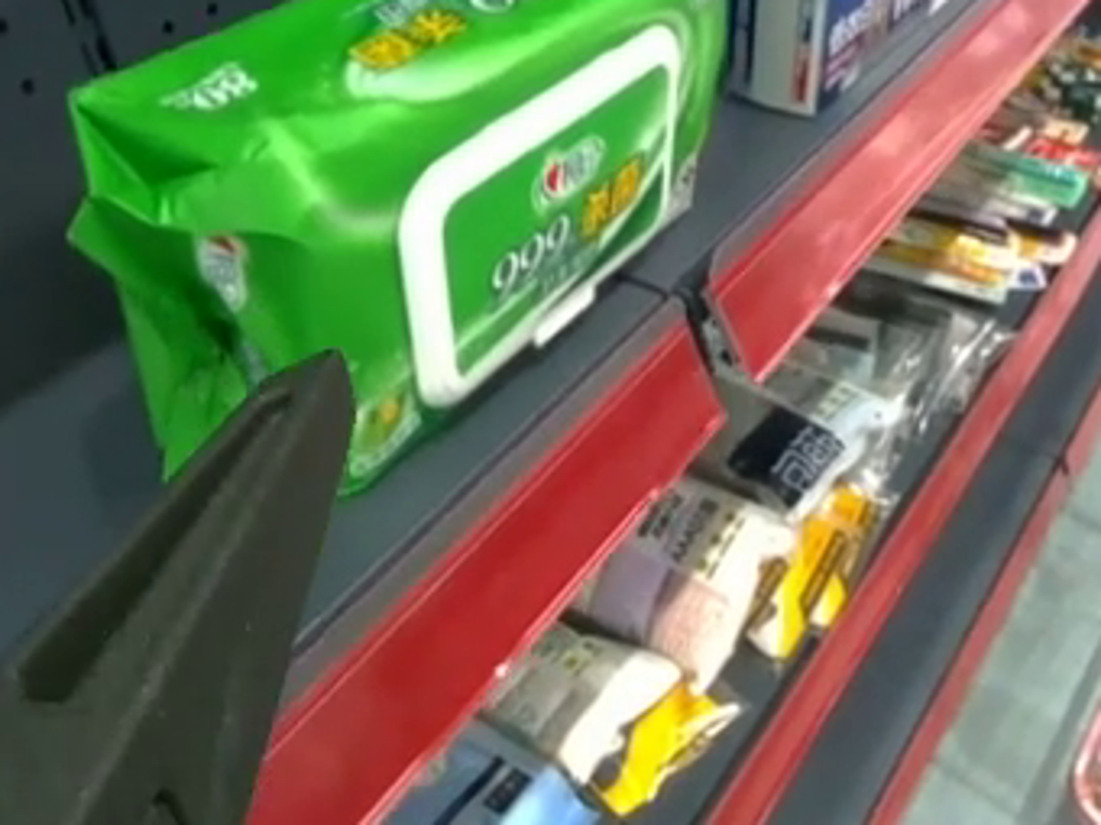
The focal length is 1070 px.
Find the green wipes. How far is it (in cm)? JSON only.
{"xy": [429, 153], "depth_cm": 24.7}
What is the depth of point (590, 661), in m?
0.70
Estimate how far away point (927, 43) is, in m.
0.51
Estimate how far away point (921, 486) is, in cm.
85.6
